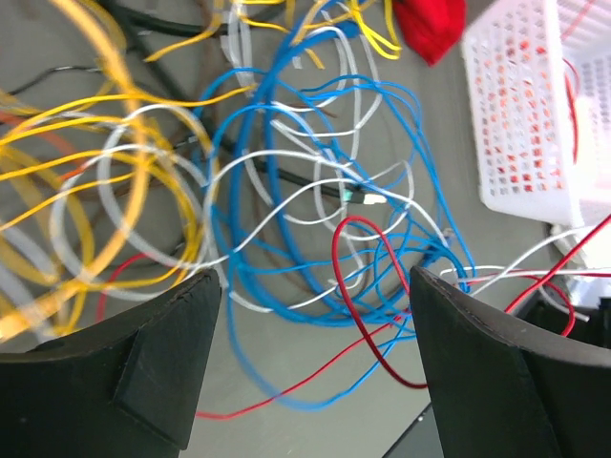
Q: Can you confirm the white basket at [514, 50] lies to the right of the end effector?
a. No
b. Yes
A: b. Yes
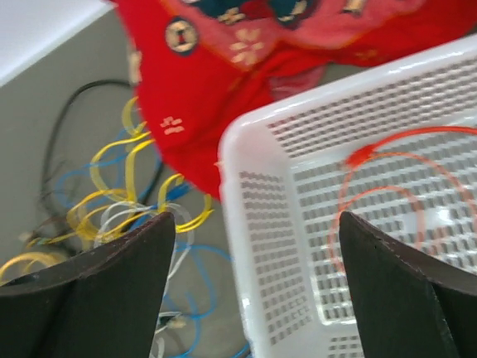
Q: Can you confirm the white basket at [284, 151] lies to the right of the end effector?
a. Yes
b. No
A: a. Yes
